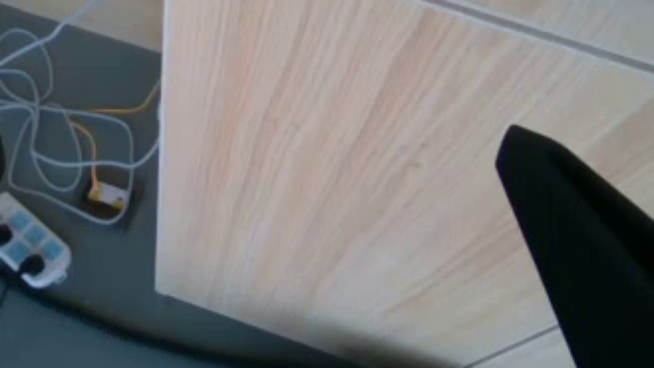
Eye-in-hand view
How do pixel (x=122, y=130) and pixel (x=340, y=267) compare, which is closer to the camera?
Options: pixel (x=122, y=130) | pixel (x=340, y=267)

pixel (x=340, y=267)

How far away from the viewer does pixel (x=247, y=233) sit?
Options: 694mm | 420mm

694mm

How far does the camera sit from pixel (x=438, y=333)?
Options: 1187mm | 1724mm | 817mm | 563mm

817mm

